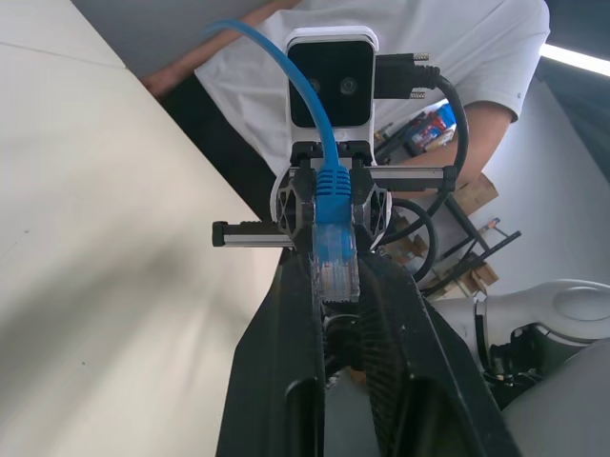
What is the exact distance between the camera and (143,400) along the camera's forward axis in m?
0.26

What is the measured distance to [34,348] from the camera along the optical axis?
21.5 cm

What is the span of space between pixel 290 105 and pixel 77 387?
207mm

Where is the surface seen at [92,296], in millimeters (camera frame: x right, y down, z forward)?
(-156, 49, 273)

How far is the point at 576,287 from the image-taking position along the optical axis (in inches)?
11.41

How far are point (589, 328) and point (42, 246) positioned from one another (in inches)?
15.65

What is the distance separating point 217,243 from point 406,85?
128mm

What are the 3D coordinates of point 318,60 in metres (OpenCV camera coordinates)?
(0.007, -0.082, 0.181)

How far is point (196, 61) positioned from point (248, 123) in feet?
0.55

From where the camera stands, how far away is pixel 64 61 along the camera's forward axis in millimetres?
449

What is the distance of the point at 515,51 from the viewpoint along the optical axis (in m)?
0.65

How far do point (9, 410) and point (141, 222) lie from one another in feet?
0.73

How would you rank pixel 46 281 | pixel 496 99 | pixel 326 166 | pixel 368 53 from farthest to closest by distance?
pixel 496 99, pixel 46 281, pixel 368 53, pixel 326 166

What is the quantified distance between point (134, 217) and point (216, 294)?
0.400ft

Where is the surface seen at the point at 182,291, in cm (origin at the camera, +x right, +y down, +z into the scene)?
(-12.2, 6.2, 37.3)

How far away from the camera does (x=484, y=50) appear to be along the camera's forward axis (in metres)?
0.66

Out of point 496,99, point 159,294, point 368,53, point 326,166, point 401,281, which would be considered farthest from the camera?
point 496,99

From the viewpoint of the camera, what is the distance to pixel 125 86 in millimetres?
588

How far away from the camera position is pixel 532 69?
0.65 m

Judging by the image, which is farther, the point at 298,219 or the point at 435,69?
the point at 435,69

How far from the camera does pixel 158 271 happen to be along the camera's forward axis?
35.9 centimetres

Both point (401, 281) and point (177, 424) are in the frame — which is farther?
point (177, 424)

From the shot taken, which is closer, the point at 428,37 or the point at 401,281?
the point at 401,281
